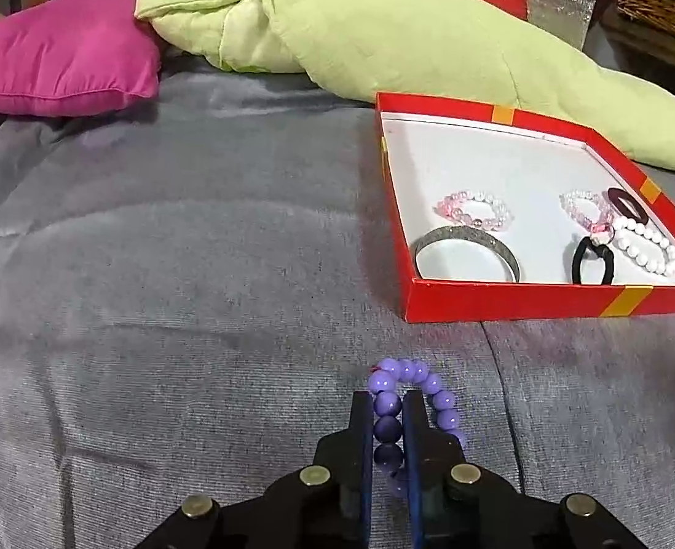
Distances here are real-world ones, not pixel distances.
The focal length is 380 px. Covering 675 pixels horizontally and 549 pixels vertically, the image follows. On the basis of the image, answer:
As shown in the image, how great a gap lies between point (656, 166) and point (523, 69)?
0.845ft

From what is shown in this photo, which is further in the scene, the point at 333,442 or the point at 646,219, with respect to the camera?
the point at 646,219

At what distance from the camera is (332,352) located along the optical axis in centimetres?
17.1

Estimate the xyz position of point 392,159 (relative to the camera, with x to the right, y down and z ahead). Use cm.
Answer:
(4.4, -9.6, 30.1)

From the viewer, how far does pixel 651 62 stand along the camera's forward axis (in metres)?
0.70

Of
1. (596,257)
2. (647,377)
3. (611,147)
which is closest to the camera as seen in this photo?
(647,377)

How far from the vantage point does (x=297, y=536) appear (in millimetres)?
59

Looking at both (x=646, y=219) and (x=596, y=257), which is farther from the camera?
(x=646, y=219)

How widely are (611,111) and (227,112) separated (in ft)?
1.58

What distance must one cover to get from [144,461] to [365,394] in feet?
0.33

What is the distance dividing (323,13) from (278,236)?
27.2cm

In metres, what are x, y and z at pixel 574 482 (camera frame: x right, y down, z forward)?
(0.101, 0.089, 0.121)

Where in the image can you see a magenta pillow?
(43,55)

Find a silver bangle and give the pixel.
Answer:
(465,255)

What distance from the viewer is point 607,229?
0.777 feet

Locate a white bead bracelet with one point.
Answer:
(649, 248)

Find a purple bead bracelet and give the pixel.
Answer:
(443, 406)

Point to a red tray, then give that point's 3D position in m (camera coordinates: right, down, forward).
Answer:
[536, 301], at (0.102, 0.013, 0.174)

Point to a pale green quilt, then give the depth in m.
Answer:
(413,36), 0.345 m

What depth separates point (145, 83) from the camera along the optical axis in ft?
1.21

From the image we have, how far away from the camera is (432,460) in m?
0.08

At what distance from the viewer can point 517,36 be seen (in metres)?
0.35

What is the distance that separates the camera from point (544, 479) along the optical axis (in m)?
0.12
